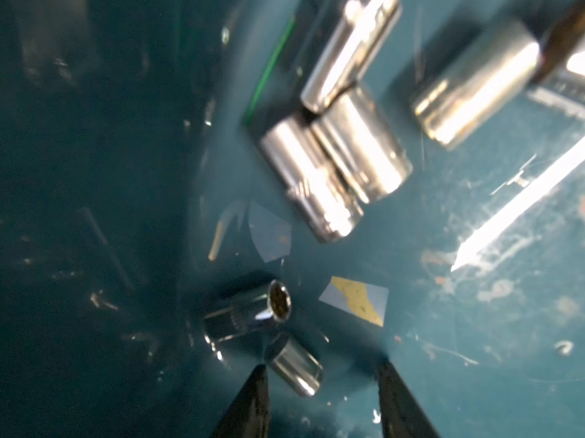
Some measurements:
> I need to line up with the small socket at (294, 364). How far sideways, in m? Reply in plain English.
0.010 m to the left, roughly.
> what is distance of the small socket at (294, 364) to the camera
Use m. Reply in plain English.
Its depth is about 0.089 m.
